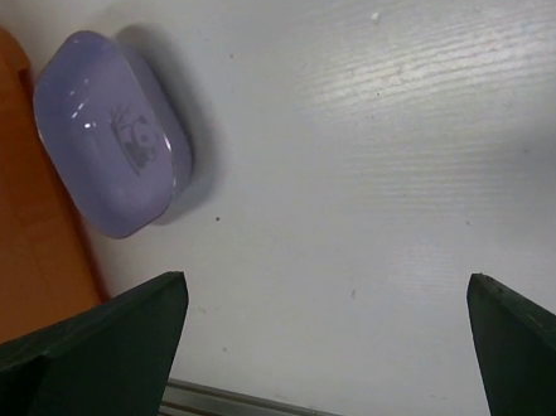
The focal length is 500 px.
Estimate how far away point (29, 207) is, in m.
0.43
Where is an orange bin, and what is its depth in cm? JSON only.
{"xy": [11, 271], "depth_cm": 41.6}
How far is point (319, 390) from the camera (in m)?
0.39
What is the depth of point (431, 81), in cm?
26.6
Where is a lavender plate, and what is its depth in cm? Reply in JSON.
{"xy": [110, 129], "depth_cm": 41.5}
